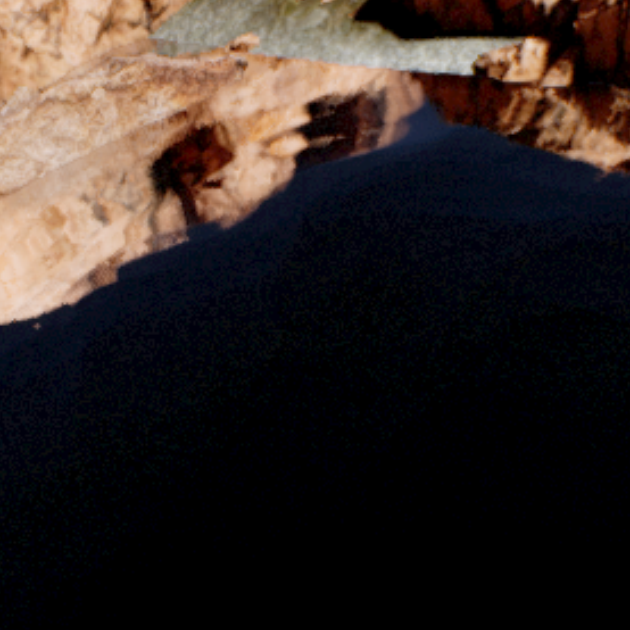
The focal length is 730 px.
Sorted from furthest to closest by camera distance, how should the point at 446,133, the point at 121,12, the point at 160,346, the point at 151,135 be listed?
the point at 121,12, the point at 151,135, the point at 446,133, the point at 160,346

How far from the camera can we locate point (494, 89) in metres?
21.2

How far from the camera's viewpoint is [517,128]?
1894cm

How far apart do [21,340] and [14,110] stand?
40.2 ft

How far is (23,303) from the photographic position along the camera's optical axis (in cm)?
1671

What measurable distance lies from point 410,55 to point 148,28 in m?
17.6

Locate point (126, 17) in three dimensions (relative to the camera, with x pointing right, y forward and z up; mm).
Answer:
(-9652, 36356, 15122)

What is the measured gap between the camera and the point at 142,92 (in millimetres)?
25413

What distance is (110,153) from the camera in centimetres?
2393

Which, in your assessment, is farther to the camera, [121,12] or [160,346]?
[121,12]

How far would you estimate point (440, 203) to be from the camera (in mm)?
16722

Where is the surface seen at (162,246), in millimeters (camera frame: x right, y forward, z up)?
(-3796, 17661, 1687)

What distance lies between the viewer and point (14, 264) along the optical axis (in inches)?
731

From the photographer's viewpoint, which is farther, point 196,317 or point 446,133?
point 446,133

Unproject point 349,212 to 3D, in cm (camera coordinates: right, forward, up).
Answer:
(68, 1716, 233)

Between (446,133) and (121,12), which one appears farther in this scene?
(121,12)

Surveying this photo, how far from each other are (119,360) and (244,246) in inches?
170

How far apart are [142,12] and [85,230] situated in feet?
70.6

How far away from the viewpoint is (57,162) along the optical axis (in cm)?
2388

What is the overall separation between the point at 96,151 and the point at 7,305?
9.36m

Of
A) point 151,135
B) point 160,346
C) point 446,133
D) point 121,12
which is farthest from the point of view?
point 121,12

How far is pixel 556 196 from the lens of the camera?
52.5 feet

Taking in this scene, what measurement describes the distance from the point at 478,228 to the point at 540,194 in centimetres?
163
